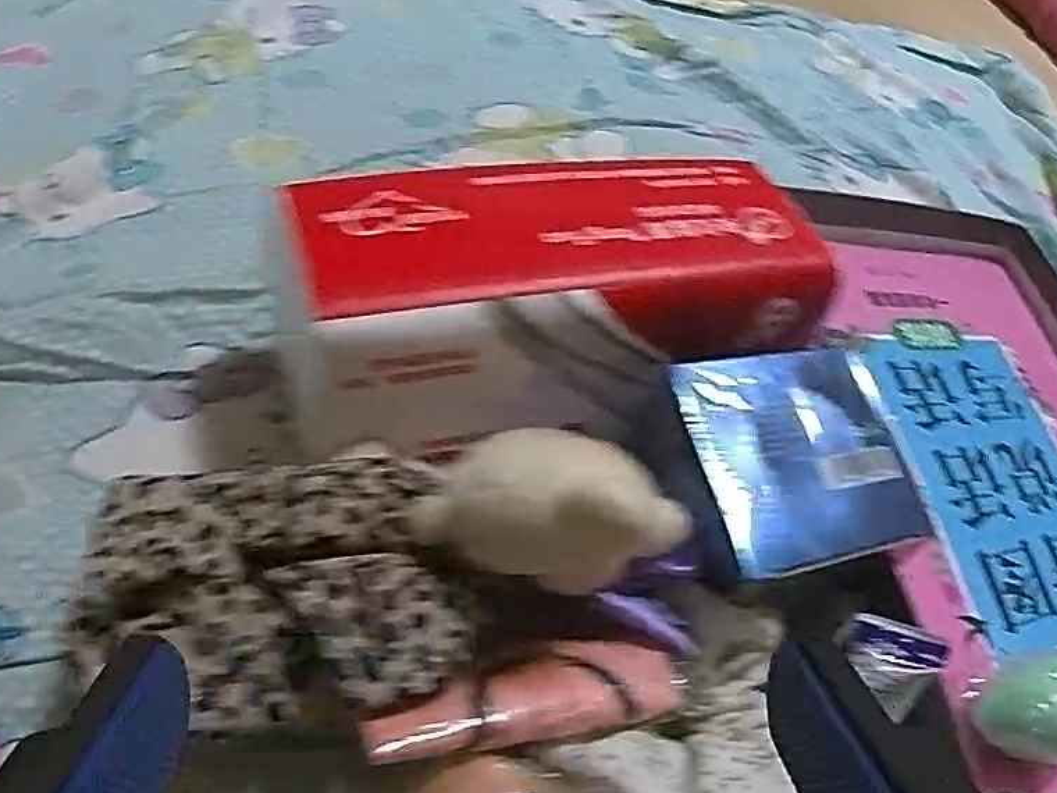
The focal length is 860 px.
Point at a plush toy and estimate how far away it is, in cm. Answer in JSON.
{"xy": [558, 509], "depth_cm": 18.7}
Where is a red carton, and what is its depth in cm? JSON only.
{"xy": [449, 309], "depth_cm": 22.5}
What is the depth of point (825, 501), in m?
0.23
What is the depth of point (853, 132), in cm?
49.3
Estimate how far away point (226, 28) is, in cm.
41.9
